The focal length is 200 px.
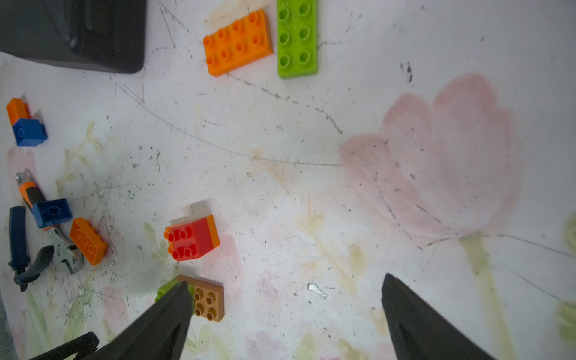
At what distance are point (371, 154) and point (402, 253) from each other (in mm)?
74

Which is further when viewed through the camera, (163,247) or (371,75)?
(163,247)

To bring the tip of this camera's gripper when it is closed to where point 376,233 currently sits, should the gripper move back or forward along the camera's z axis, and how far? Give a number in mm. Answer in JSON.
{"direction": "forward", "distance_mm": 62}

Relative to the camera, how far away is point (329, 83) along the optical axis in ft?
0.526

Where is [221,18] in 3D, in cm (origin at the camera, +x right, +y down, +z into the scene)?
(-6.0, -13.9, 19.0)

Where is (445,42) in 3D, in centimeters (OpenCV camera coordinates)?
(10.5, -8.2, 13.2)

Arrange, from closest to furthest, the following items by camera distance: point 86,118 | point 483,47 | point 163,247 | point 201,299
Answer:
point 483,47 → point 201,299 → point 163,247 → point 86,118

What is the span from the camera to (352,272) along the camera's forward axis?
0.166 meters

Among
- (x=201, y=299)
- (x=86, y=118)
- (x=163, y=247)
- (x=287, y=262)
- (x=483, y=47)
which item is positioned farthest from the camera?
(x=86, y=118)

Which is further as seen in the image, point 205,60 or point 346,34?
point 205,60

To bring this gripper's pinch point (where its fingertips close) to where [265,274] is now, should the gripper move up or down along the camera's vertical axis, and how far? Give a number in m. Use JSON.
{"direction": "down", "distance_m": 0.039}

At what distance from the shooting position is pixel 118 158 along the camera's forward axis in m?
0.263

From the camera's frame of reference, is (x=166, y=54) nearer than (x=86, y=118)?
Yes

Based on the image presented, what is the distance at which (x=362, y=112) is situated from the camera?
153 millimetres

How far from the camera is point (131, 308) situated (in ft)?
0.923

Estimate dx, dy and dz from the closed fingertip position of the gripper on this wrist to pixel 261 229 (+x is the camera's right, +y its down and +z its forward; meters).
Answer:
(-0.024, -0.002, 0.099)

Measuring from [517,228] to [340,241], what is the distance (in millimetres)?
110

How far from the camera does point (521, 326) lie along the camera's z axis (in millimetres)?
130

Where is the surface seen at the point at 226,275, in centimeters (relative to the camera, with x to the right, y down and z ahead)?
(-6.3, 9.9, 21.5)

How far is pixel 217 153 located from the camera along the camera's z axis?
0.674ft

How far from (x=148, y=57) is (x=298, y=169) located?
0.694ft

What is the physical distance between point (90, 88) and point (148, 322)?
13.23 inches

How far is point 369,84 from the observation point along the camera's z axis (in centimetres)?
15.0

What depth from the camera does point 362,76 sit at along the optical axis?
5.95 inches

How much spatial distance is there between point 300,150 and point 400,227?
9.5cm

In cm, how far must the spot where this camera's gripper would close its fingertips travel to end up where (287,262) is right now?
9.5

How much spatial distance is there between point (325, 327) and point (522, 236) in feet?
0.507
